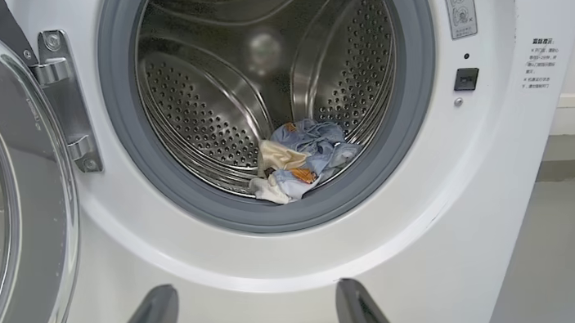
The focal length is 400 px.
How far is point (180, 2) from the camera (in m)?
0.613
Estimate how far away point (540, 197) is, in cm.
110.1
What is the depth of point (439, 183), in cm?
44.3
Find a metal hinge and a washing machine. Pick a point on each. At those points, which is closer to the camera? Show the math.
Metal hinge: at (52, 72), depth ≈ 35.1 cm
Washing machine: at (24, 92), depth ≈ 23.4 cm
Depths: 23.4 < 35.1
Answer: washing machine
